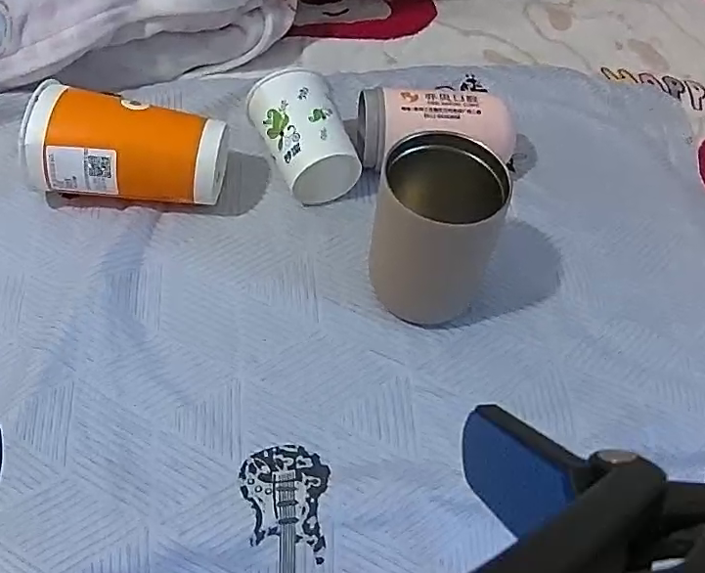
<question>Along the viewing direction, how far away is the spot at 611,264?</question>
<answer>Roughly 522 millimeters.</answer>
<question>how far away is the spot at 430,508 from the camera in this shot</question>
<answer>Roughly 404 millimeters.</answer>
<question>Estimate depth: the spot at 570,532.</question>
<answer>Roughly 83 millimeters.</answer>
<question>How far would I have to move to get from the spot at 427,460 to the spot at 570,532 in a straight line?</question>
<answer>Roughly 348 millimeters.</answer>
<question>Need the closer of the spot at 641,360 and the spot at 248,559 to the camera.</question>
<answer>The spot at 248,559.</answer>
<question>Is the spot at 427,460 set back farther from the camera than the spot at 190,243?</question>
<answer>Nope.</answer>
